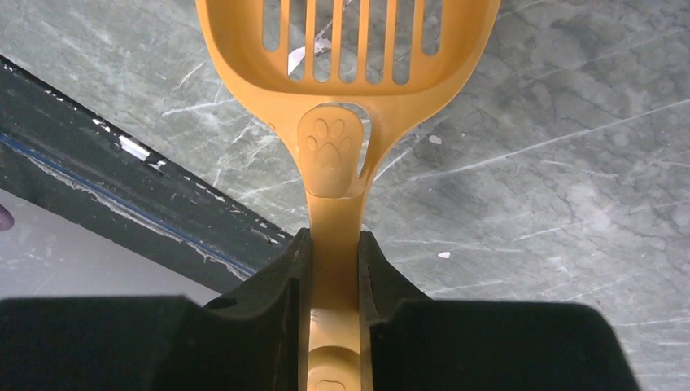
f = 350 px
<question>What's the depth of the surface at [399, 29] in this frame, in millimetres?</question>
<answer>161 millimetres</answer>
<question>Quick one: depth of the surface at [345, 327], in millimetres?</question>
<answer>126 millimetres</answer>
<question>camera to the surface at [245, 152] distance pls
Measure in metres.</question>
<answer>0.222 metres</answer>
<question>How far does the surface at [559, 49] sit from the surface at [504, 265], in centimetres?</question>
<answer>16.7 centimetres</answer>
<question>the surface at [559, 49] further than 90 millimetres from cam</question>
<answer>Yes</answer>
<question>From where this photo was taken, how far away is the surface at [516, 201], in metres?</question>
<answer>0.227 metres</answer>
